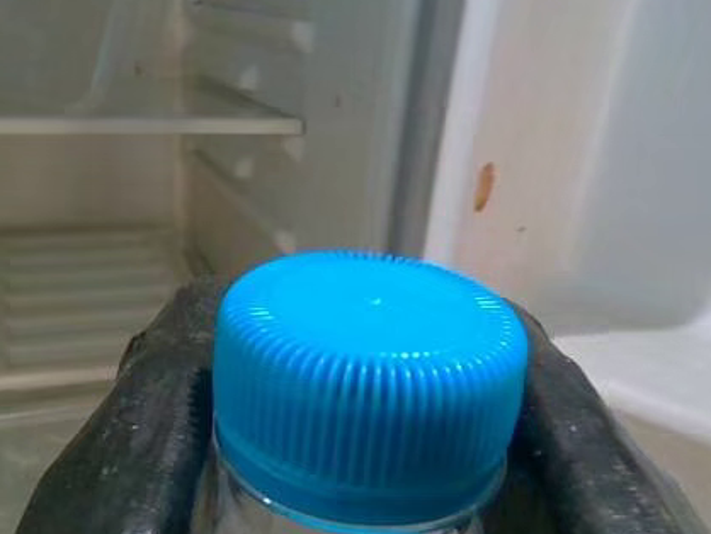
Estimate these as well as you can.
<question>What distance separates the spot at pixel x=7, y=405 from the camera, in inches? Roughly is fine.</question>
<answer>15 inches.</answer>
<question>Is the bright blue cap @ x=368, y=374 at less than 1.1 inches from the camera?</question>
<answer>No.</answer>
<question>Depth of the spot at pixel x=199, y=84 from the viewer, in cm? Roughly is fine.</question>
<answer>56 centimetres.</answer>
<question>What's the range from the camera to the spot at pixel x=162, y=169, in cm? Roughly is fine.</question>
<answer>62 centimetres.</answer>
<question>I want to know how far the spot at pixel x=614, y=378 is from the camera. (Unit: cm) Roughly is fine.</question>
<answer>22 centimetres.</answer>
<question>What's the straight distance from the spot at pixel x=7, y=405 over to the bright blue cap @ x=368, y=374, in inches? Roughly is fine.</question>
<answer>16 inches.</answer>
